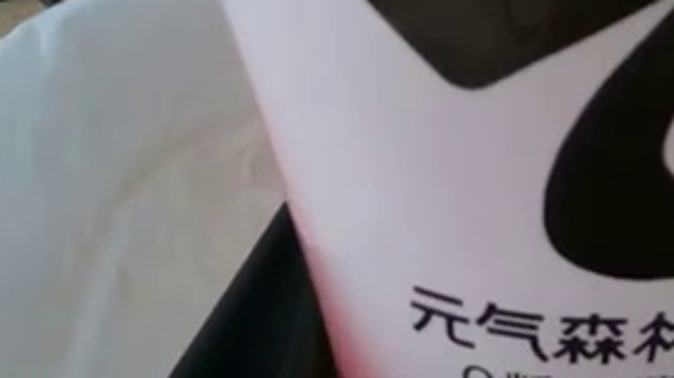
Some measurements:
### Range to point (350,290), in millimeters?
About 74 mm.

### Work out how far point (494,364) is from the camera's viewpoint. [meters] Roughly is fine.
About 0.07 m.

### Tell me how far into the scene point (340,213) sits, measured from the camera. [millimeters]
About 68 mm.

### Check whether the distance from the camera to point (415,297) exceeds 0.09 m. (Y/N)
N.

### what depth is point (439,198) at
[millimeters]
About 60 mm.

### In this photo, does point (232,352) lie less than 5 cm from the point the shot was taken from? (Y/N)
N.

